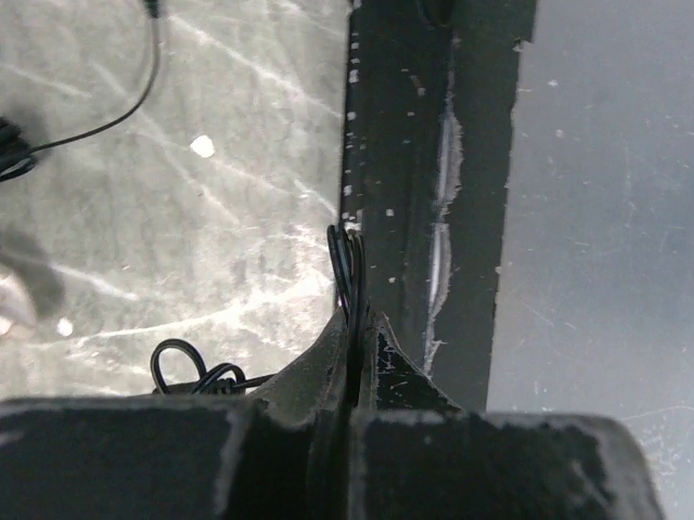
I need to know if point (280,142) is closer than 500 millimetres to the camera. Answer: Yes
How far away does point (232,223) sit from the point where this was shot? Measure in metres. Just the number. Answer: 0.248
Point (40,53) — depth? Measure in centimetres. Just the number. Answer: 20.6
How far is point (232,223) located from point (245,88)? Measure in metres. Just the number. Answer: 0.068
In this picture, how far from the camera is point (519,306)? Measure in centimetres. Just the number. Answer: 33.0
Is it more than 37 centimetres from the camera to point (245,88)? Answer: No
